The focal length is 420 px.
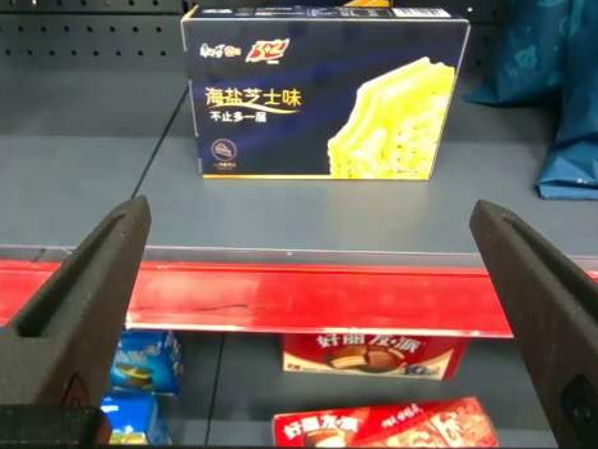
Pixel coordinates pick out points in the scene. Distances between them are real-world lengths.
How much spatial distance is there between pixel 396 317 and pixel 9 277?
228mm

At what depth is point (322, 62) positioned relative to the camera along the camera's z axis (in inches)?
10.05

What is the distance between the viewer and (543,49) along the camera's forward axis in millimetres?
363

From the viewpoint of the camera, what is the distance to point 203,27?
24.5 cm

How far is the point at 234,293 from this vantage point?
24.6 centimetres

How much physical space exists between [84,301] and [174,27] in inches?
17.90

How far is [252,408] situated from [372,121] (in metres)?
0.469

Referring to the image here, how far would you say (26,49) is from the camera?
464mm

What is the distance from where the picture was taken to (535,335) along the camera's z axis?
0.311ft

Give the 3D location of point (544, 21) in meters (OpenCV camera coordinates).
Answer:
(0.204, -0.169, 0.354)

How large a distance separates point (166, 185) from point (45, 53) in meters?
0.310

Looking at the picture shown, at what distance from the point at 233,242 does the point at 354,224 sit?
0.247ft

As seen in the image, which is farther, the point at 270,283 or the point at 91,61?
the point at 91,61

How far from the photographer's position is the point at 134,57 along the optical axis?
47.0cm

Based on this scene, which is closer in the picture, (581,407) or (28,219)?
(581,407)

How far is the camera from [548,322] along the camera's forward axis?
0.090m

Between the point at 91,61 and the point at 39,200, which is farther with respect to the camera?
the point at 91,61

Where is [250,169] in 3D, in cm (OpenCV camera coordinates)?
(-3.4, -3.9, 29.5)

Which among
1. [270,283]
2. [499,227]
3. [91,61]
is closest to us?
[499,227]

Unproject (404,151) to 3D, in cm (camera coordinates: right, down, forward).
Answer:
(7.2, -5.0, 29.0)

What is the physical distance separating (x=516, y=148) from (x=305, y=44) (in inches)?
7.88

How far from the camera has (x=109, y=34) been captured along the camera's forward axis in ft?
1.506

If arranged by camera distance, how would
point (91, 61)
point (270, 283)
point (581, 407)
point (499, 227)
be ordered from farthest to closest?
point (91, 61), point (270, 283), point (499, 227), point (581, 407)
